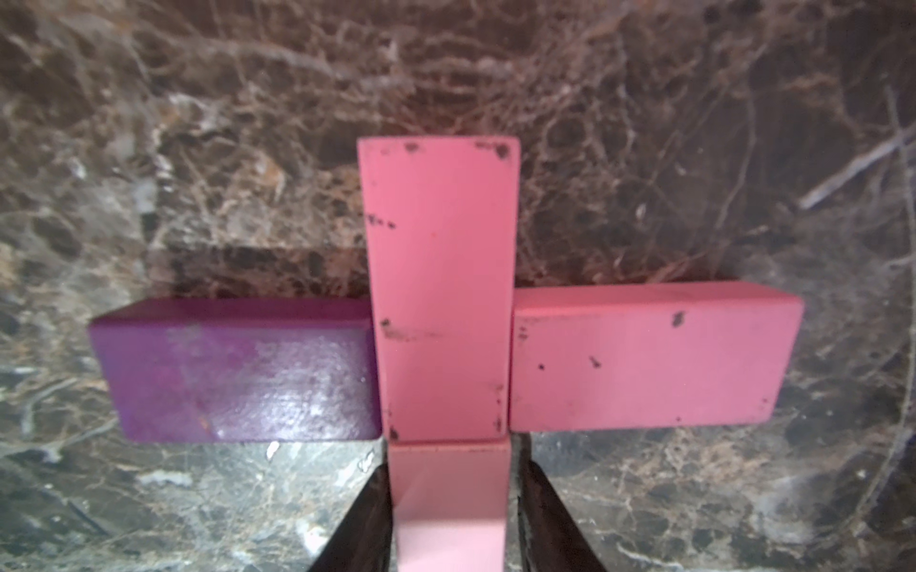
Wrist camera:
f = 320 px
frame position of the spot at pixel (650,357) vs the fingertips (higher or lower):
higher
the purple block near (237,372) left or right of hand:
left
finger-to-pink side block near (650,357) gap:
6.2 centimeters
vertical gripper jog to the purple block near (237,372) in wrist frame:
4.2 centimeters up
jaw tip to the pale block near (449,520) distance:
1.3 centimeters
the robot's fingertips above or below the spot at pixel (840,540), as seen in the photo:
above
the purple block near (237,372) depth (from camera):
7.0 centimeters
